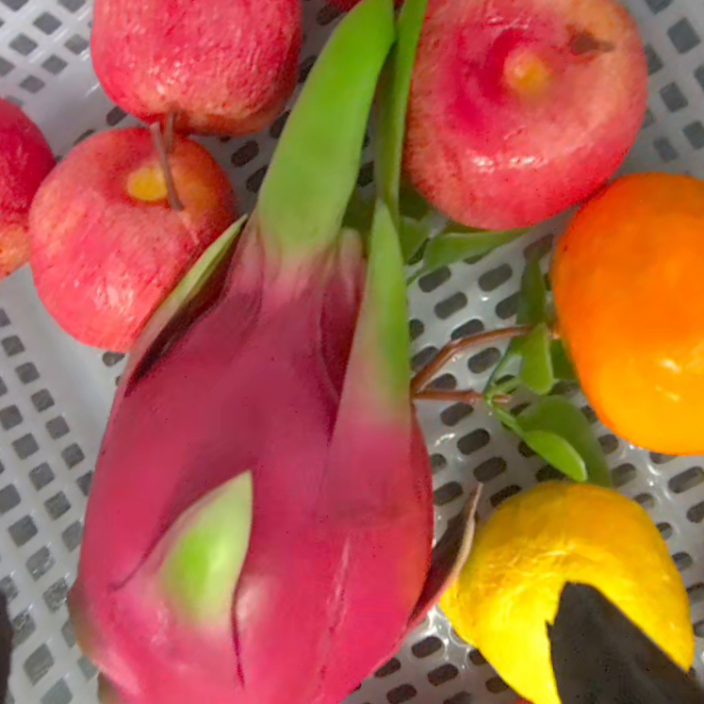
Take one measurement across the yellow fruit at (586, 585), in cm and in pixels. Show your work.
Real size ≈ 5.6 cm
Edges: (459, 633), (671, 555)
Size in the image = sqrt((671 - 459)^2 + (633 - 555)^2) = 226 px
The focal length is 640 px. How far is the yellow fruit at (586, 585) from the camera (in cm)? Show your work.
Distance = focal length * real size / size in the image = 640 * 5.6 / 226 = 15.9 cm
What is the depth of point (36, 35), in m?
0.200
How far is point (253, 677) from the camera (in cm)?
12.4
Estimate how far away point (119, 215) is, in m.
0.168
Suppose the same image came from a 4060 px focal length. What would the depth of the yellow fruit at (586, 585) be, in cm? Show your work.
Distance = focal length * real size / size in the image = 4060 * 5.6 / 226 = 100.6 cm
